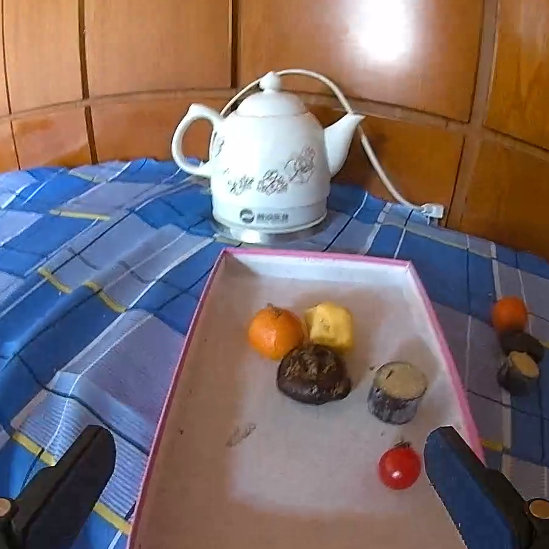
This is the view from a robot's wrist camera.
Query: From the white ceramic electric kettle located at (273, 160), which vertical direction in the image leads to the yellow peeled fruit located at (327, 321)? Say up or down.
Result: Down.
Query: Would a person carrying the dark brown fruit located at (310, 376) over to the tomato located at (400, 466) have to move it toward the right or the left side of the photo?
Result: Right.
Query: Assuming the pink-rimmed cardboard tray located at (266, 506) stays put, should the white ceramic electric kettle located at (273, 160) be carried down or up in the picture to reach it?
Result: Down.
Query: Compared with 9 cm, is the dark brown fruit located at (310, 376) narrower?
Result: Yes.
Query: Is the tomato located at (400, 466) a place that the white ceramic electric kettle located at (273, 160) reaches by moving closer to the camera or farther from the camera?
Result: Closer.
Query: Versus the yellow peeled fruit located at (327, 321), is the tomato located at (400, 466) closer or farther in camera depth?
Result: Closer.
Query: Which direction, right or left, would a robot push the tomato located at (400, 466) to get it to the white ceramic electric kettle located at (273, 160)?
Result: Left.
